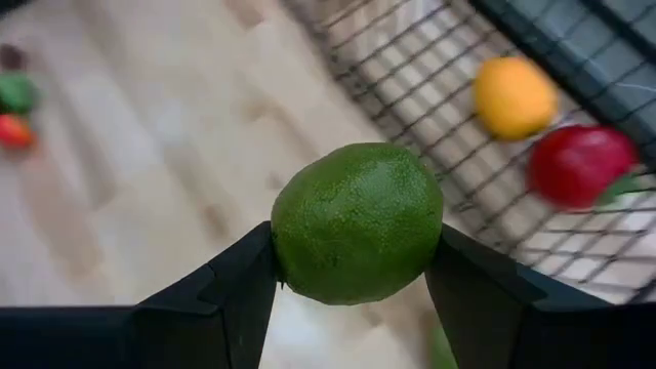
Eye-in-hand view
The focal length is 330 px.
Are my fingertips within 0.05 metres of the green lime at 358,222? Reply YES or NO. YES.
